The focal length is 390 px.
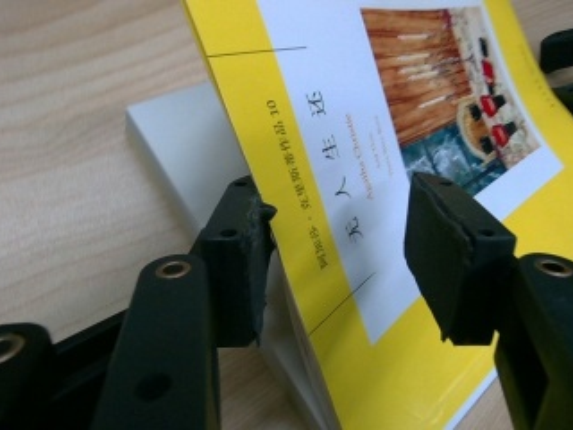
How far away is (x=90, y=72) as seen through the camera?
0.499ft

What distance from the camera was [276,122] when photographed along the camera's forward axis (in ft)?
0.375

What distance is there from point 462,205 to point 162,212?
0.098 metres

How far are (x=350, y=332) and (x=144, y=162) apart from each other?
0.306 ft

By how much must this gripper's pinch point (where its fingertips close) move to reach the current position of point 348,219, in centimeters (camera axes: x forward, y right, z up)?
(1.9, 0.8, -0.6)

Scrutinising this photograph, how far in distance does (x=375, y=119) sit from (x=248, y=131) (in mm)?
54

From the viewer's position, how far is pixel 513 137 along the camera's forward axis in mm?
181

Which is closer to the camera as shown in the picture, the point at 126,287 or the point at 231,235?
the point at 231,235

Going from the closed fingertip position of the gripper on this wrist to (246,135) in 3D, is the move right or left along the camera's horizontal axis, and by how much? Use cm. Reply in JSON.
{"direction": "left", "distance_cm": 2.3}

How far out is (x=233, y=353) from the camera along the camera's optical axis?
0.126 metres

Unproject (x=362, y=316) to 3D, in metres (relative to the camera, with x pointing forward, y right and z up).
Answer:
(0.123, 0.025, -0.032)

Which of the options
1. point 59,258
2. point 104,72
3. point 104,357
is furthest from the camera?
point 104,72

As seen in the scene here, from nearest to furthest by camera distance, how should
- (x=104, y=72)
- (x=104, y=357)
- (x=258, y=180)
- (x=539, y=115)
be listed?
(x=104, y=357)
(x=258, y=180)
(x=104, y=72)
(x=539, y=115)

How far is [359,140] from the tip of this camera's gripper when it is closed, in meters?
0.035

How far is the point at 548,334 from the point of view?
0.056 meters

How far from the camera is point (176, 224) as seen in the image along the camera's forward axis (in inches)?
5.42

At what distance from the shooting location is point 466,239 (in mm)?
74

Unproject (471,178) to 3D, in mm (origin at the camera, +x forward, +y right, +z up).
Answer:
(161, 79, 16)

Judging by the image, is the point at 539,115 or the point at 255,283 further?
the point at 539,115

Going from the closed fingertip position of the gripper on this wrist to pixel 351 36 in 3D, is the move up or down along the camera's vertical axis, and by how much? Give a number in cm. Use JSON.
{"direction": "up", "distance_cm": 5.8}

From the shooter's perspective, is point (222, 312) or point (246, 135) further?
point (246, 135)

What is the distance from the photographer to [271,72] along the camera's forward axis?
0.375 feet

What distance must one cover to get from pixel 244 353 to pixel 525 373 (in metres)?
0.084

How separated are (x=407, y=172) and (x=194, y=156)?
0.259 ft

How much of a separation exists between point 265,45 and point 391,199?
0.217ft

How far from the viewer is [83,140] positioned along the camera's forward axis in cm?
14.0

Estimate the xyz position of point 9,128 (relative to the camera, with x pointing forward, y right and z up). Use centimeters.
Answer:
(13.5, -9.1, 2.9)
